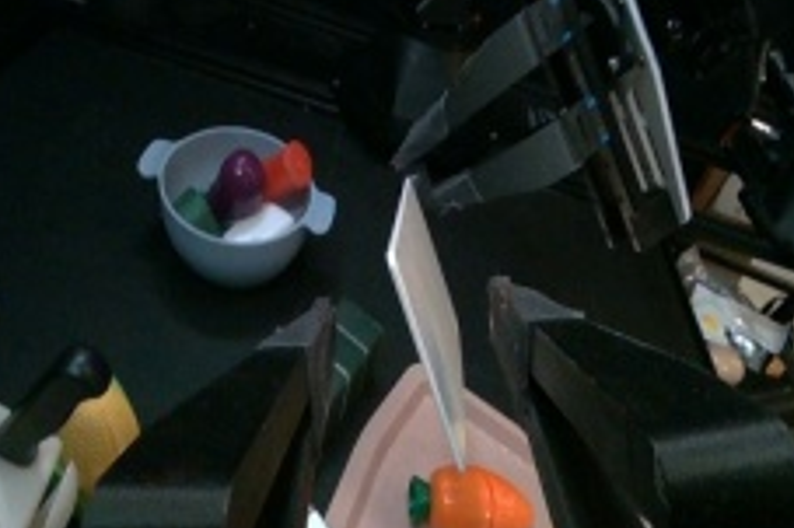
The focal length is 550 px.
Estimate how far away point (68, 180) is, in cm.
46.2
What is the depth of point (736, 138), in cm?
82.3
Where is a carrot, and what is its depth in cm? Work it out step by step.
Location: (473, 505)
Edge pixels: (410, 505), (529, 505)
Apparent span = 529 − 410 = 119 px
Actual span ≈ 7.6 cm
Depth = focal length × actual span / apparent span = 550 × 7.6 / 119 = 35.1 cm
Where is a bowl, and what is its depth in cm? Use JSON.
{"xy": [194, 159], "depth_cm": 45.6}
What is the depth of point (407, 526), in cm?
34.6
